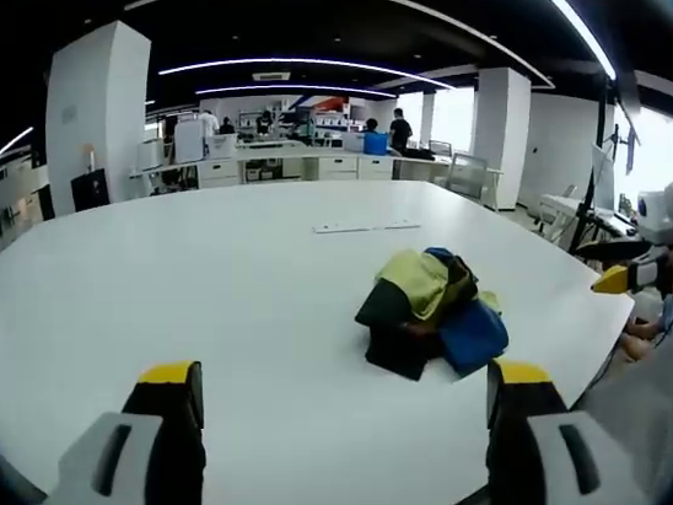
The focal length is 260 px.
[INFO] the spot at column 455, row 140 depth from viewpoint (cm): 502
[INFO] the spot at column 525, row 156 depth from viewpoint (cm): 354
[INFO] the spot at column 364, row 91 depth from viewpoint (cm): 619
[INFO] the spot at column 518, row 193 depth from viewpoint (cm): 419
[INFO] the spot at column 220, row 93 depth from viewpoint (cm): 547
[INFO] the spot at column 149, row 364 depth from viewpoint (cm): 23
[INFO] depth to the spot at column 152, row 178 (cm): 218
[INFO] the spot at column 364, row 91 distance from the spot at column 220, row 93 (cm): 392
